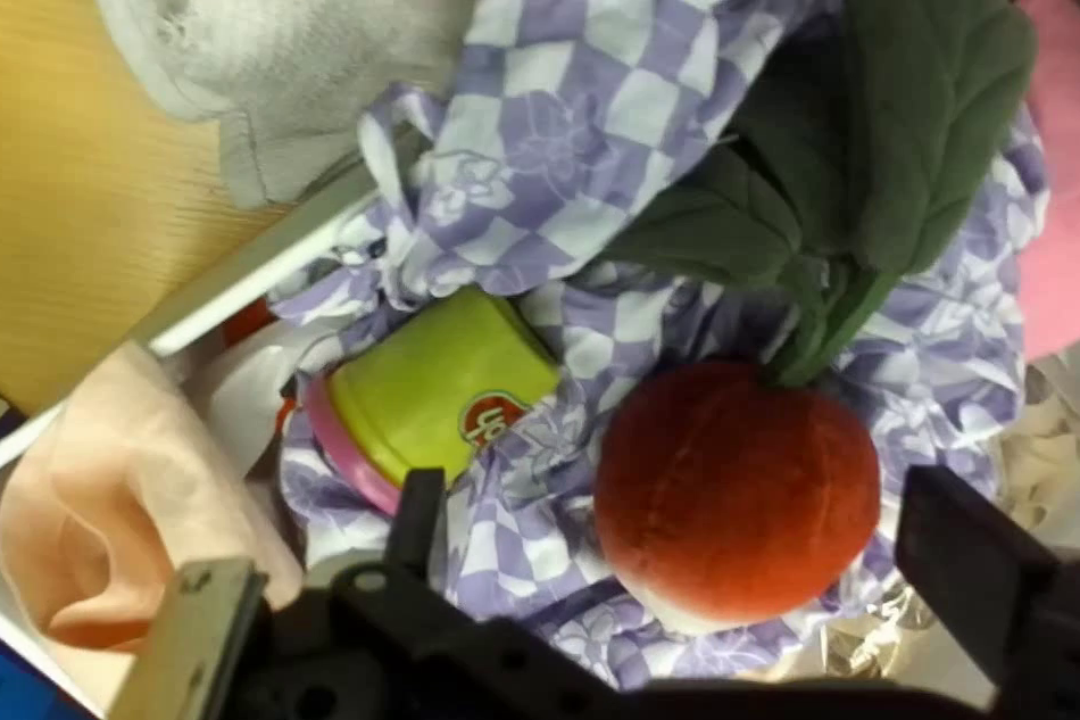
Input: Should someone behind the camera, looking the same way, grab the turnip plushie with their right or left hand if they want to reach across their body?
Output: Left
Input: To set a cup down right next to the turnip plushie, which side of the image should it go on, right or left?
Output: Right
